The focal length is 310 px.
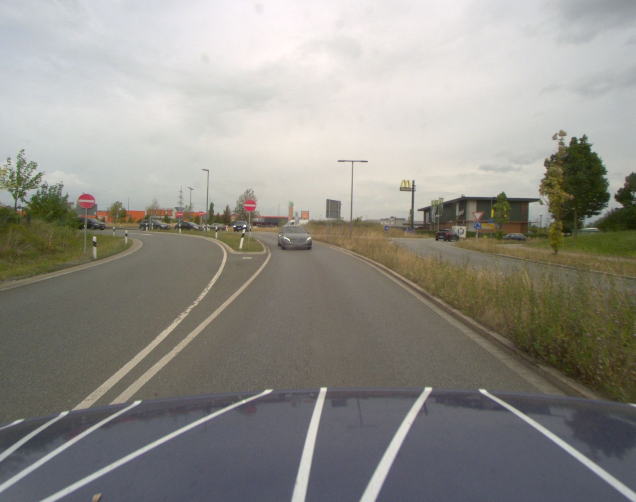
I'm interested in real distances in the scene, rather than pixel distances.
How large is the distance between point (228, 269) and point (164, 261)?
4.25 metres

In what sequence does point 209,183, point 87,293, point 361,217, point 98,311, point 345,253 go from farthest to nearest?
point 361,217
point 209,183
point 345,253
point 87,293
point 98,311

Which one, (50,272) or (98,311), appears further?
(50,272)

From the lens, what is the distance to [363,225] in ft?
145

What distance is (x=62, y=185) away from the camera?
93.3 ft

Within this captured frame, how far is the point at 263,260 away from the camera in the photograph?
14242 mm

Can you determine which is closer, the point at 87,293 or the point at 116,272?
the point at 87,293

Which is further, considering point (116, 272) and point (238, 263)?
point (238, 263)

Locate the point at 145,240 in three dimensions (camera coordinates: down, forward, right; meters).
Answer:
(-0.93, 27.19, -14.90)

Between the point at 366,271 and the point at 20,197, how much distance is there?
103 ft

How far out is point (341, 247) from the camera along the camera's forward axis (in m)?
20.1

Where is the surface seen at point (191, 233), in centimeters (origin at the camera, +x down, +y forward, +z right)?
(-202, 3425, -1390)

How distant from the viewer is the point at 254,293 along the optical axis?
26.0 feet

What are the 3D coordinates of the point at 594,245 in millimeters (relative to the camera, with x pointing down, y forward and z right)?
(-377, 20130, 18313)

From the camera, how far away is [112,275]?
36.3 ft

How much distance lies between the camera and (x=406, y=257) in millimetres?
13890

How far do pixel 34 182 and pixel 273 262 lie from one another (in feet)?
86.4

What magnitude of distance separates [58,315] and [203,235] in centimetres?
2530

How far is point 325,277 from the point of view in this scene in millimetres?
10004

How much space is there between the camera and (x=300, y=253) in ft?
57.1

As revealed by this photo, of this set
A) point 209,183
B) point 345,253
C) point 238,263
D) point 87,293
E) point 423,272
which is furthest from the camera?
point 209,183

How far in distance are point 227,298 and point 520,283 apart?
243 inches

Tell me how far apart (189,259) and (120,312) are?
8.68 metres
